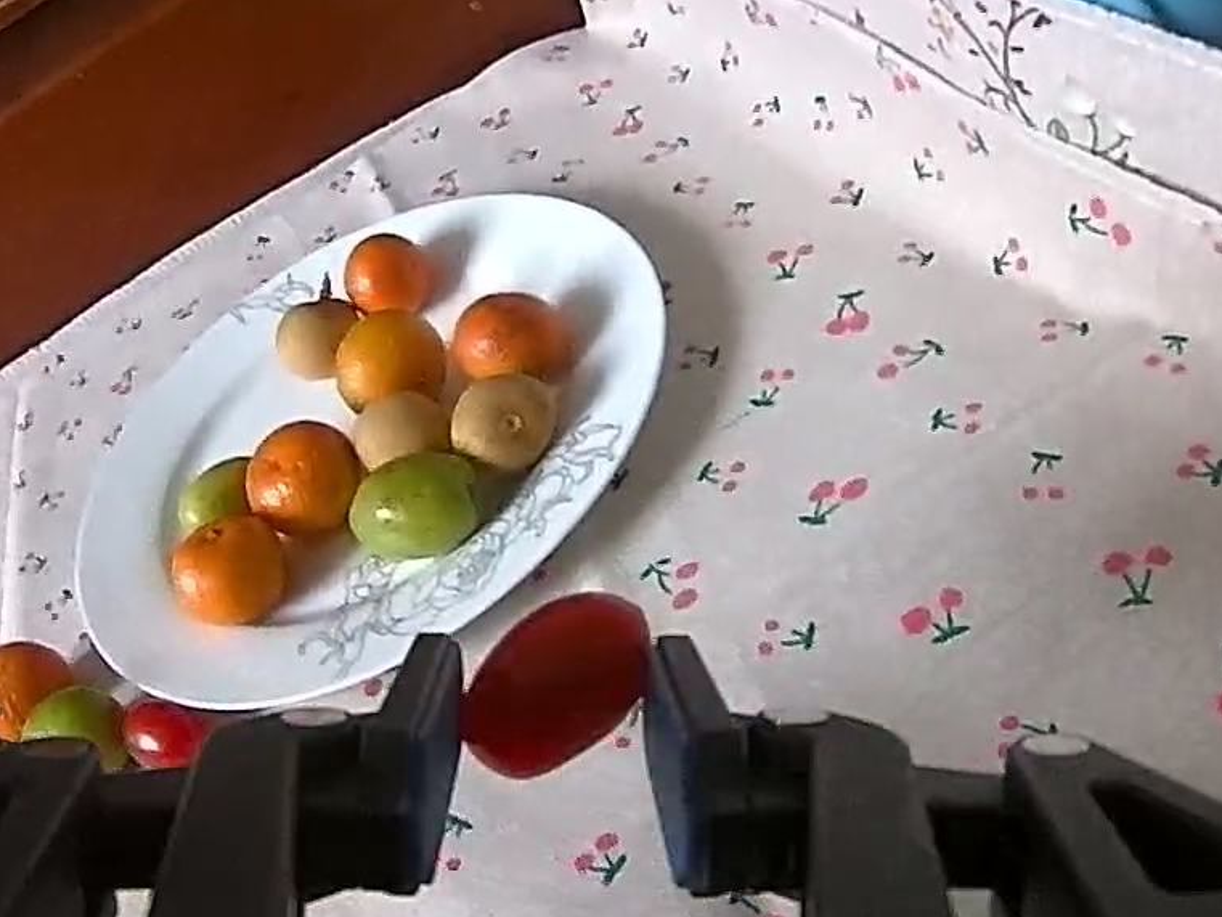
**Question:** The white plate @ (352, 611) doesn't move. Which way, right or left, does the cherry-print cloth @ (1120, 386) need to travel in the image to reach it?
**Answer:** Left.

**Question:** In the photo, is the red cherry tomato @ (146, 734) right or left of the white plate @ (352, 611)?
**Answer:** Left.

**Question:** To get the green fruit @ (415, 509) over to the cherry-print cloth @ (1120, 386), would it have to go right or left in the image?
**Answer:** Right.

